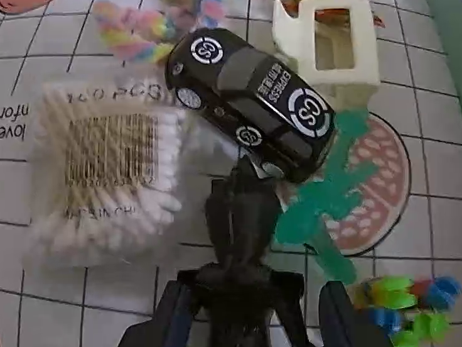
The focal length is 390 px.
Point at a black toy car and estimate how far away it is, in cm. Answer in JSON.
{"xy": [241, 88], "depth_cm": 12.7}
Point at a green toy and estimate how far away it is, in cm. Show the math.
Location: (335, 193)
Endpoints: (315, 256), (343, 111)
Apparent size = √((343 − 315)² + (256 − 111)²) = 148 px
Physical size ≈ 6.2 cm
Depth = focal length × physical size ÷ apparent size = 390 × 6.2 ÷ 148 = 16.3 cm
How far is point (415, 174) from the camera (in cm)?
16.6
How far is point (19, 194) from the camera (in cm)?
14.7
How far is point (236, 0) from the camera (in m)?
0.187
